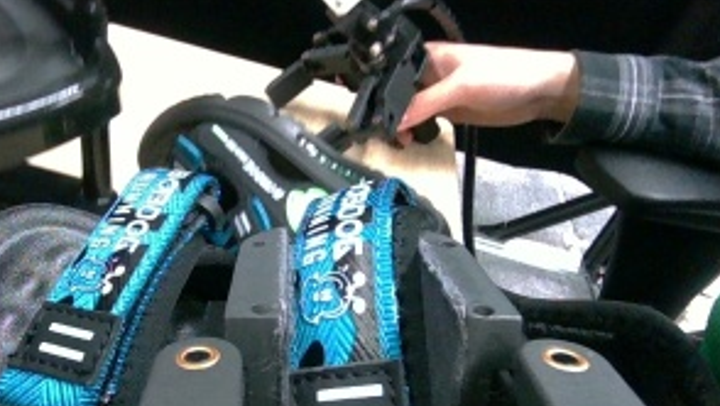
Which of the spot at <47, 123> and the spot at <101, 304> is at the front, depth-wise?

The spot at <101, 304>.

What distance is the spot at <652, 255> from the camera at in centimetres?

Approx. 47.0 centimeters.

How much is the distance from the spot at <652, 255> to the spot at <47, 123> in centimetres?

Approx. 46.2 centimeters.

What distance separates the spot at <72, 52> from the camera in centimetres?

Approx. 24.1 centimeters.

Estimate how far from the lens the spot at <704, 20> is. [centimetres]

Approx. 125.8 centimeters.

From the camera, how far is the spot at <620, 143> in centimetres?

Approx. 43.2 centimeters.

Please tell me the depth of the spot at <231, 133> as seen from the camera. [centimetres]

Approx. 27.9 centimeters.

